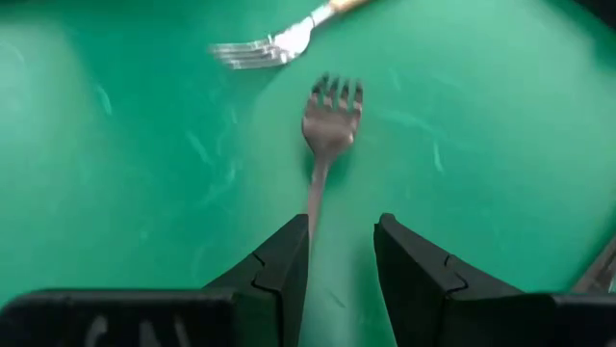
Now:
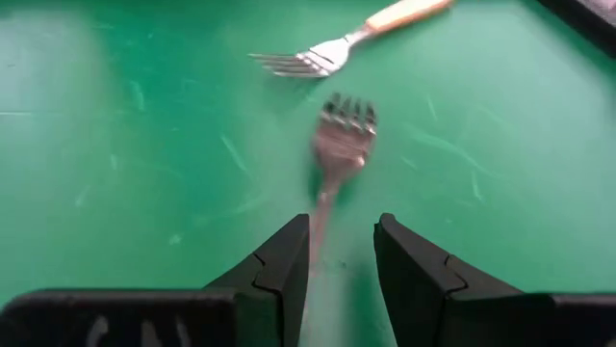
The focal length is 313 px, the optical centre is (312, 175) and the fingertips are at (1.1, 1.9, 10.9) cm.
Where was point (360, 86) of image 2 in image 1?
[323, 67]
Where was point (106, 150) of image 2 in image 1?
[77, 156]
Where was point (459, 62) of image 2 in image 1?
[426, 33]
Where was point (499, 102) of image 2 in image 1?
[466, 71]
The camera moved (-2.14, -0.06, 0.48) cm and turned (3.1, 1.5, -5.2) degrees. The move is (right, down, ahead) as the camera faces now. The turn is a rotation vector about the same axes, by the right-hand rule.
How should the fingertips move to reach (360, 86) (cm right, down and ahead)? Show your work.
Match in image 1: (323, 67)
Lens distortion: small
Without the rotation = (323, 67) rotated by (-3.1, -1.5, 5.2) degrees = (324, 87)
Shift in x = 324 - 360 = -36 px
Pixels from centre = 324 - 312 = 12 px
Depth = (focal length * move right - pixels from centre * move ahead) / shift = (313 * (-2.14) - 12 * 0.48) / (-36) = (-669.82 - 5.76) / (-36) = -675.58 / (-36) = 18.8 cm
Right of the camera = (x - centre x) * depth / focal length = (360 - 312) * 18.8 / 313 = 2.9 cm
Down from the camera = (y - centre y) * depth / focal length = (86 - 175) * 18.8 / 313 = -5.3 cm
Offset = (right, down, depth) - fingertips = (2.9, -5.3, 18.8) - (1.1, 1.9, 10.9) = (1.8, -7.2, 7.9) cm
Between the fingers? no
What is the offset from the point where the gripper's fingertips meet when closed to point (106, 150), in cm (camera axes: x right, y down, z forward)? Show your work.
Match in image 1: (77, 156)
Lens distortion: small
Without the rotation = (77, 156) rotated by (-3.1, -1.5, 5.2) degrees = (67, 151)
Shift in x = 67 - 106 = -39 px
Pixels from centre = 67 - 312 = -245 px
Depth = (focal length * move right - pixels from centre * move ahead) / shift = (313 * (-2.14) - (-245) * 0.48) / (-39) = (-669.82 - (-117.6)) / (-39) = -552.22 / (-39) = 14.2 cm
Right of the camera ~ -9.5 cm
Down from the camera ~ -1.1 cm
Offset = (right, down, depth) - fingertips = (-9.5, -1.1, 14.2) - (1.1, 1.9, 10.9) = (-10.6, -3.0, 3.3) cm
Between the fingers? no
